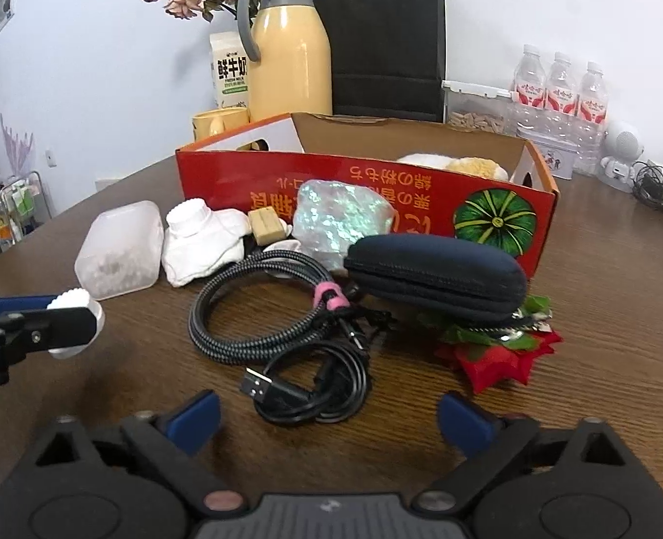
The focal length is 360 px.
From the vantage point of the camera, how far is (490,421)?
0.093 meters

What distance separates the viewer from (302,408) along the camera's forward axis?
14.2 cm

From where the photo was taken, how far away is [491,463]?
0.063 metres

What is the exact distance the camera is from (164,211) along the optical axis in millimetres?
379

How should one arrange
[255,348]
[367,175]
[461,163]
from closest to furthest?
[255,348], [367,175], [461,163]

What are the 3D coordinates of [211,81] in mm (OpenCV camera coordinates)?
(-305, -491, 811)

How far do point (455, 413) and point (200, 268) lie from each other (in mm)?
194

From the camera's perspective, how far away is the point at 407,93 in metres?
0.567

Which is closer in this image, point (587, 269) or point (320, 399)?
point (320, 399)

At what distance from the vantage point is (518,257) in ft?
0.767

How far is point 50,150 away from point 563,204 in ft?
5.937

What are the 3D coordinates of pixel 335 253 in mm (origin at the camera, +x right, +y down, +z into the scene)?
(3, -9, 210)

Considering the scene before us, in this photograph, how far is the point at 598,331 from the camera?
0.193m

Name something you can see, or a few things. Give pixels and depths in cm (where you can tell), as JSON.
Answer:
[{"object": "small black USB cable", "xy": [317, 385]}, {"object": "coiled braided cable", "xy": [262, 308]}, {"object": "red flower decoration", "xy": [502, 354], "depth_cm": 14.9}, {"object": "dark navy zip case", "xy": [436, 278], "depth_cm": 12.7}]

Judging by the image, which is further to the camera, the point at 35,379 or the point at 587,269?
the point at 587,269

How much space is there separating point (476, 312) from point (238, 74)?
664 millimetres

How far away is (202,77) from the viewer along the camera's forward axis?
2.671 ft

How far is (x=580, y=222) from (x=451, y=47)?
0.447 meters
